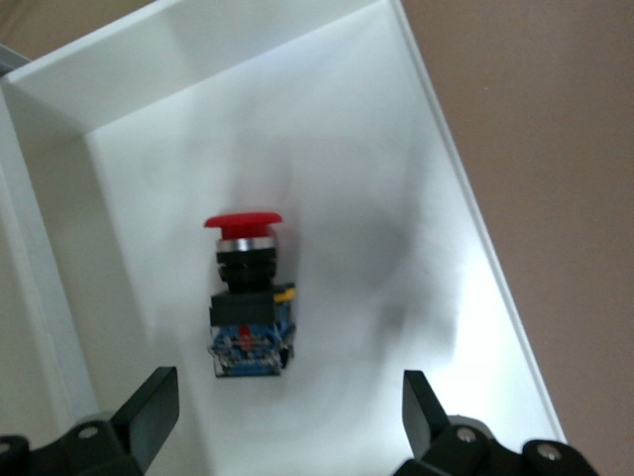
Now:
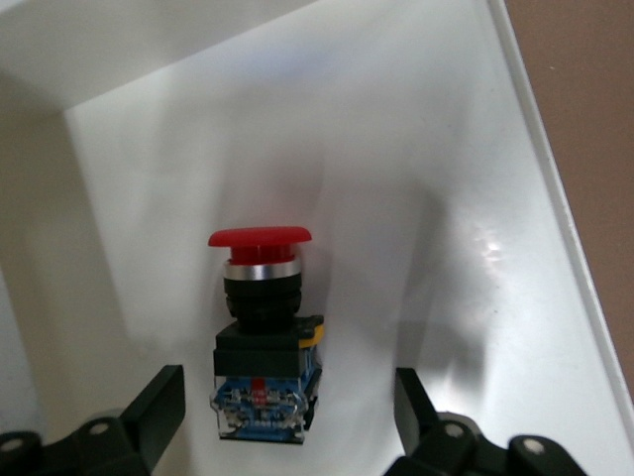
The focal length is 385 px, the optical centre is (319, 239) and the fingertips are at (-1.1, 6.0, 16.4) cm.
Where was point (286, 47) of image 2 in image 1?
[264, 77]
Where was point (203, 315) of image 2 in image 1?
[201, 293]
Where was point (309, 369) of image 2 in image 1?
[285, 323]
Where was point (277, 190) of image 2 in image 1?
[258, 190]
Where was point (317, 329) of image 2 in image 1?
[288, 289]
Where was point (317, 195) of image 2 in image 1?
[287, 190]
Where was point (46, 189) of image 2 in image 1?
[69, 199]
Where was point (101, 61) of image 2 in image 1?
[119, 94]
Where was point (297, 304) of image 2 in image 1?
[273, 271]
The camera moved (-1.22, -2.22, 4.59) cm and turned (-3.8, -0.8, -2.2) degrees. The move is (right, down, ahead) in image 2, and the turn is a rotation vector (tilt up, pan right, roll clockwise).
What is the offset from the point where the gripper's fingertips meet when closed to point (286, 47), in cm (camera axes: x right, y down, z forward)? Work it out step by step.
Match in image 1: (264, 77)
Lens distortion: small, but the shift is too small to rely on once the turn is undone
Depth ~ 16.4 cm
Right of the camera = (x - centre x) * depth / focal length = (286 - 319) * 16.4 / 385 = -1.4 cm
Down from the camera = (y - centre y) * depth / focal length = (47 - 239) * 16.4 / 385 = -8.2 cm
Offset = (right, down, depth) - fingertips = (-1.4, -8.2, 16.4) - (-1.1, 6.0, 16.4) = (-0.3, -14.2, 0.0) cm
Between the fingers? no
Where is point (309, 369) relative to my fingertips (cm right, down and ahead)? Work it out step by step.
Match in image 1: (285, 323)
Lens distortion: small
With the camera's turn undone = (285, 323) rotated by (3.8, 0.8, 2.2) degrees = (288, 295)
Shift in y = 295 - 369 = -74 px
Pixels from centre = 295 - 239 = 56 px
Depth = (focal length * move down - pixels from centre * move ahead) / shift = (385 * (-2.22) - 56 * 4.59) / (-74) = (-854.7 - 257.04) / (-74) = -1111.74 / (-74) = 15.0 cm
Right of the camera = (x - centre x) * depth / focal length = (309 - 319) * 15.0 / 385 = -0.4 cm
Down from the camera = (y - centre y) * depth / focal length = (369 - 239) * 15.0 / 385 = 5.1 cm
Offset = (right, down, depth) - fingertips = (-0.4, 5.1, 15.0) - (-1.1, 6.0, 16.4) = (0.7, -0.9, -1.4) cm
Between the fingers? maybe
